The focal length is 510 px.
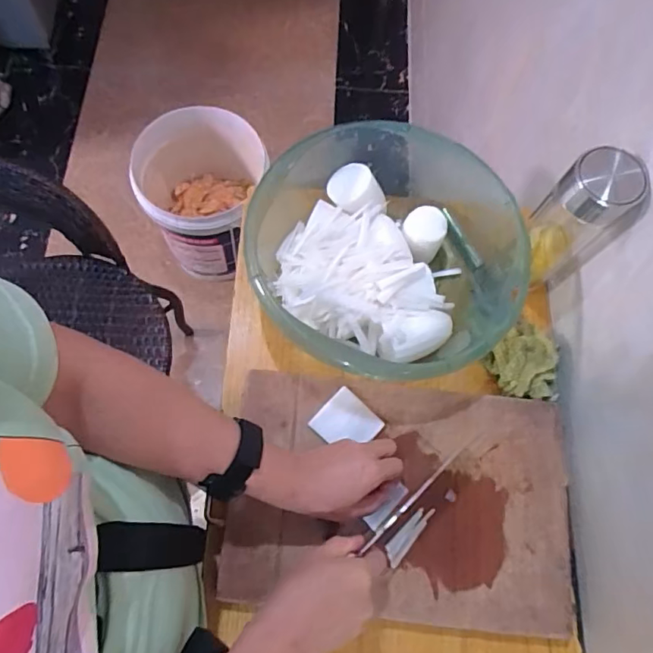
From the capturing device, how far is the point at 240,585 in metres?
0.514

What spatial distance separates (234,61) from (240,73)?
0.064 m

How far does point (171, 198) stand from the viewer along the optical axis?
1.355 metres

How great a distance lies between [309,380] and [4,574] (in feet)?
1.255

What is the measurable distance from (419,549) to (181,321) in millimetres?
914

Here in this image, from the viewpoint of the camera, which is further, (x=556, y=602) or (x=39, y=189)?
(x=39, y=189)

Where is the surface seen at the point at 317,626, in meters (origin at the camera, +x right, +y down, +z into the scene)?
(-0.007, 0.224, 0.385)

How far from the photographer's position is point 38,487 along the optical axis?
0.252 m

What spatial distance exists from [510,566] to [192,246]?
0.984 meters

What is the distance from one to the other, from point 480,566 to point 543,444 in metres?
0.149

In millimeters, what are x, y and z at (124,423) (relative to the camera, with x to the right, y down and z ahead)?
(-149, 71, 372)

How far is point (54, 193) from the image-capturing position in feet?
2.842

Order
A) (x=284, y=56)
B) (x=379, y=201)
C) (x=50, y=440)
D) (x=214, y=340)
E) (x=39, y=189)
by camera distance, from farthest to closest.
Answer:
(x=284, y=56), (x=214, y=340), (x=39, y=189), (x=379, y=201), (x=50, y=440)

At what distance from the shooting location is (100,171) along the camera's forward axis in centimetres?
151.4

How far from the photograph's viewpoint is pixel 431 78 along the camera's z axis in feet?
5.331

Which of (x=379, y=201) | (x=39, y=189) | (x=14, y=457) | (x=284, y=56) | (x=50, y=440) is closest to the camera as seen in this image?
(x=14, y=457)

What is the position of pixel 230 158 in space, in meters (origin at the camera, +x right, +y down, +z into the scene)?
(-0.243, -0.424, 1.291)

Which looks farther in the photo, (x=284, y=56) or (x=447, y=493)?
(x=284, y=56)

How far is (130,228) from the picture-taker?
1497 millimetres

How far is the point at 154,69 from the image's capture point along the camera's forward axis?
172.8 cm

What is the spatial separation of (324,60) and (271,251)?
4.233 feet

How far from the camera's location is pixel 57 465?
10.59 inches

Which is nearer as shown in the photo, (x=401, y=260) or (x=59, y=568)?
(x=59, y=568)
